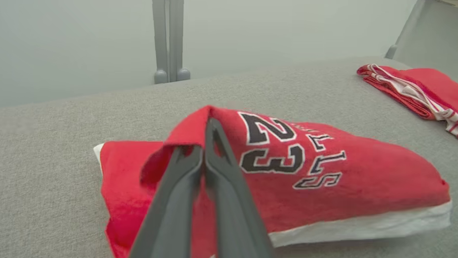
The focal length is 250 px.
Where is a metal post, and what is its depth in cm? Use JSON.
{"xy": [169, 10], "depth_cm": 63.9}
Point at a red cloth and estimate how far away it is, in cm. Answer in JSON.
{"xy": [351, 177], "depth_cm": 13.9}
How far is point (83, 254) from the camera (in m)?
0.200
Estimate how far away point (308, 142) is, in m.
0.123
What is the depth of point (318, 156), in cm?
12.5
